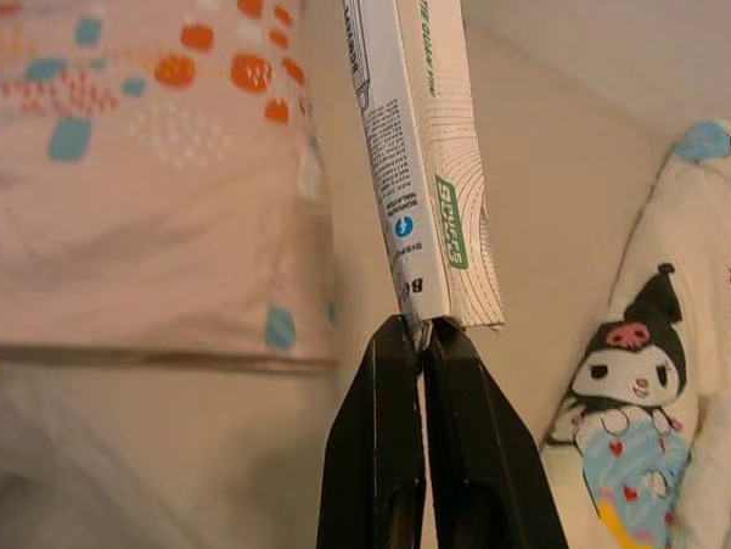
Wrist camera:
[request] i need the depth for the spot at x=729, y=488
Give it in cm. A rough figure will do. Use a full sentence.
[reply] The estimated depth of the spot at x=729, y=488 from the camera is 40 centimeters.
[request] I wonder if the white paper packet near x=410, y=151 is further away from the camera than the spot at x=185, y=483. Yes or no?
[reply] No
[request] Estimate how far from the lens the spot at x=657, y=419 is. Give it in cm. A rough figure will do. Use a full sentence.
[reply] The spot at x=657, y=419 lies at roughly 42 centimeters from the camera.
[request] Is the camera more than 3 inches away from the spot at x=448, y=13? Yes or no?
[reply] Yes
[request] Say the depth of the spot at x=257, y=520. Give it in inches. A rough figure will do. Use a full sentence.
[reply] The range from the camera to the spot at x=257, y=520 is 14 inches.
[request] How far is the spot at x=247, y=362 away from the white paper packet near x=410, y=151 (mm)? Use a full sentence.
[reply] The spot at x=247, y=362 and the white paper packet near x=410, y=151 sit about 278 millimeters from each other.
